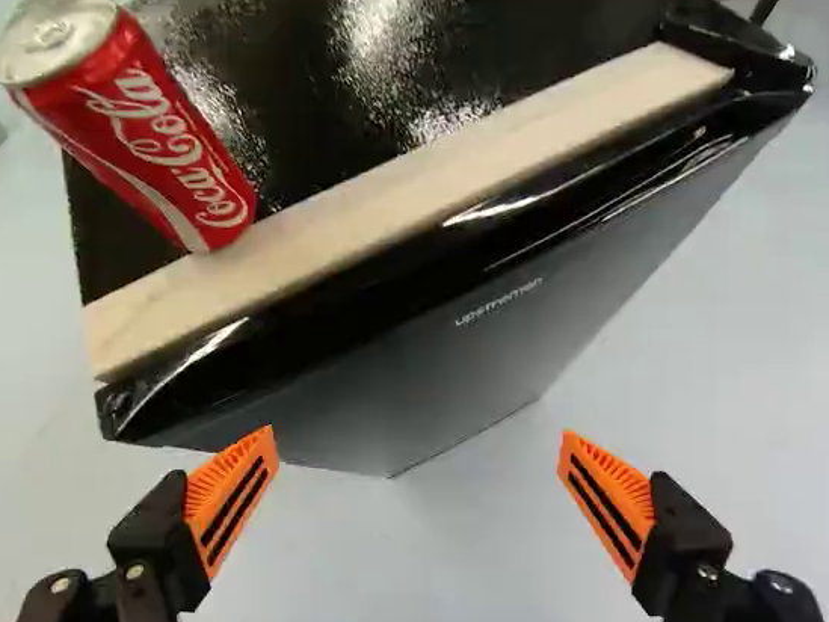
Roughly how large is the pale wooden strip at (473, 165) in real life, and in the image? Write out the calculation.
Physical span ≈ 43.9 cm
Edges: (86, 347), (703, 59)
Span in the image = √((703 - 86)² + (347 - 59)²) = 681 px
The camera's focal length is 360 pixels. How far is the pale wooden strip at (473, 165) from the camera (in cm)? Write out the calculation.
Depth = focal length · physical span / span in the image = 360 · 43.9 / 681 = 23.2 cm
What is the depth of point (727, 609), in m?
0.10
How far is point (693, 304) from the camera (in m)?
1.02
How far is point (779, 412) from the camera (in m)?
0.90
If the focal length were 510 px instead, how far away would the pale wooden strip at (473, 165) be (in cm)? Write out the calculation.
Depth = focal length · physical span / span in the image = 510 · 43.9 / 681 = 32.9 cm
